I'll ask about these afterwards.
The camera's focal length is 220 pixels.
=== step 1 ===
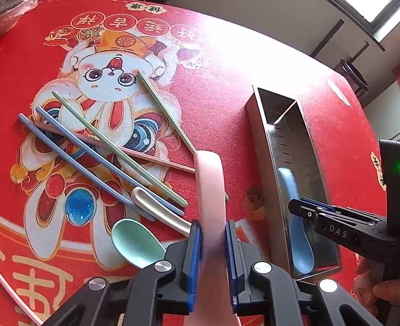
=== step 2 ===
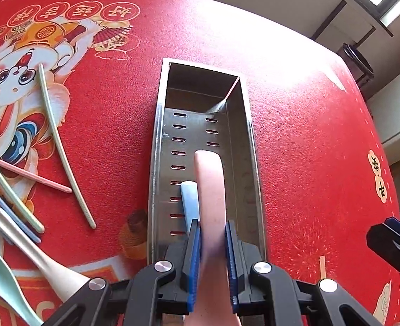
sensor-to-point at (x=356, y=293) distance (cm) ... 21
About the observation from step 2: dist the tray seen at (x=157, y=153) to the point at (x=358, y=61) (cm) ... 125
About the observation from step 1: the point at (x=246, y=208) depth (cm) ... 26
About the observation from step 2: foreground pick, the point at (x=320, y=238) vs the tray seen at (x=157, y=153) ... tray seen at (x=157, y=153)
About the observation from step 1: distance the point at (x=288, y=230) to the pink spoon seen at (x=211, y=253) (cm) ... 14
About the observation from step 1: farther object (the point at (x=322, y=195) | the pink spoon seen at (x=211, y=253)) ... point at (x=322, y=195)
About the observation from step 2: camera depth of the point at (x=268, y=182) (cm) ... 24
